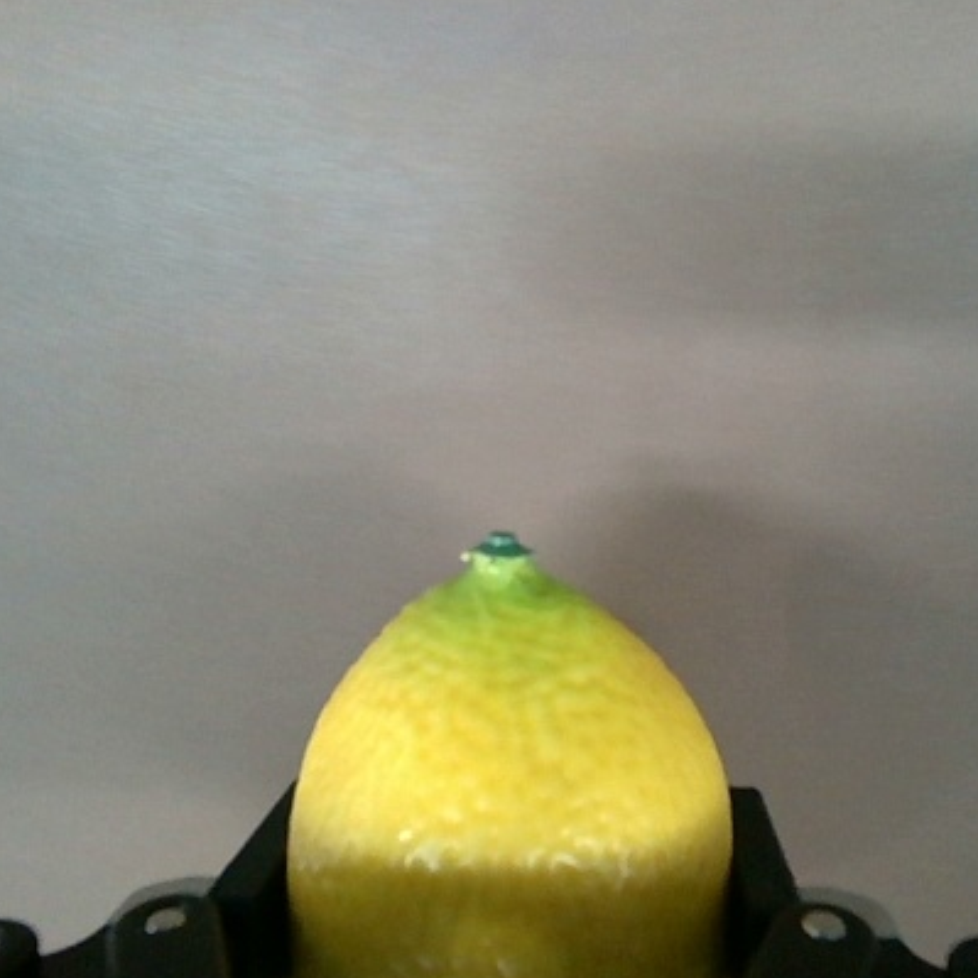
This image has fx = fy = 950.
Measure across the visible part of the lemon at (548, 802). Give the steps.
Real span ≈ 5.6 cm
Opposite edges: (295, 802), (726, 802)
Span in pixels = 726 − 295 = 431 px
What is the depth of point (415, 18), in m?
0.168
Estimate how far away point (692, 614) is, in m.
0.198
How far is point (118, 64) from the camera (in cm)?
17.4
